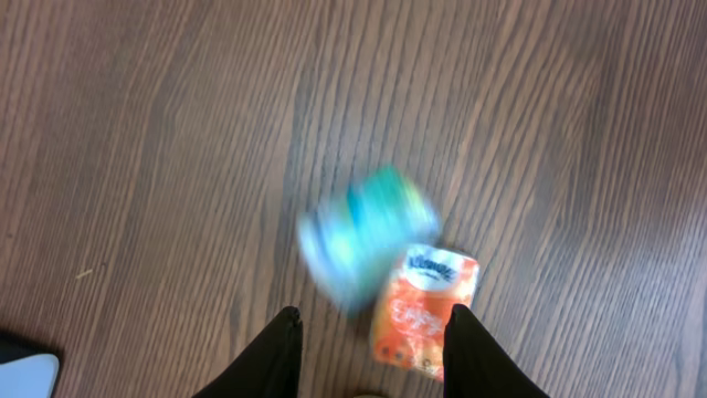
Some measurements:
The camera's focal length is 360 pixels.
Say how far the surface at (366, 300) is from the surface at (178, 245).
About 5.5 inches.

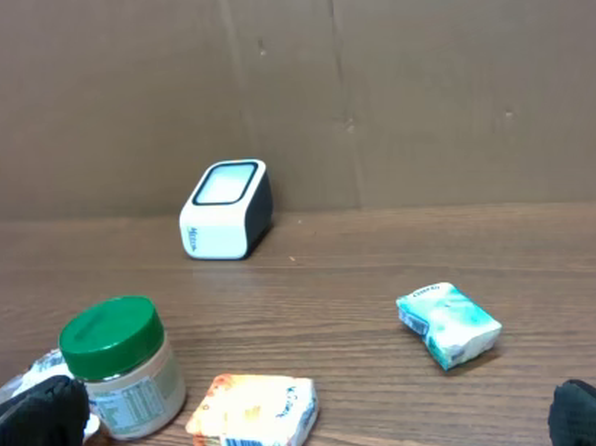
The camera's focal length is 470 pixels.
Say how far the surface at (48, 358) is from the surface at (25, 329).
About 6.4 inches.

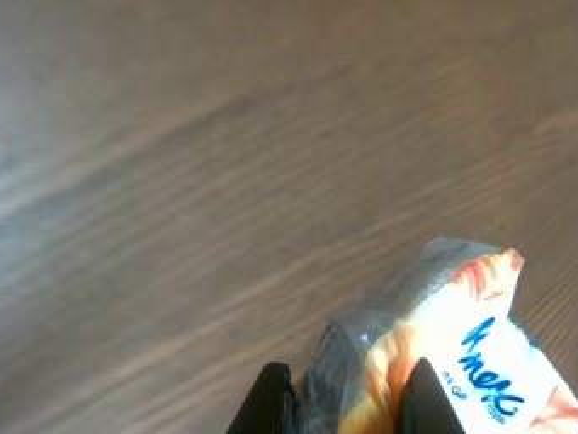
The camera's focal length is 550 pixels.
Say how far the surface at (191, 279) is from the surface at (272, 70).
About 6.3 inches.

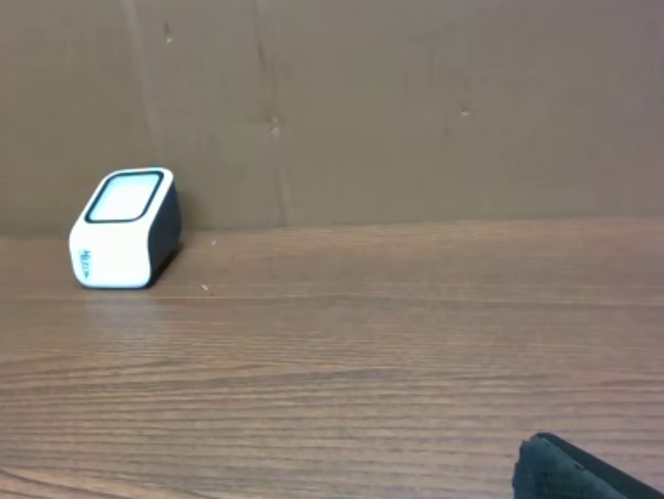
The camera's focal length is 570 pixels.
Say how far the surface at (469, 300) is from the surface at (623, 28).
About 10.9 inches.

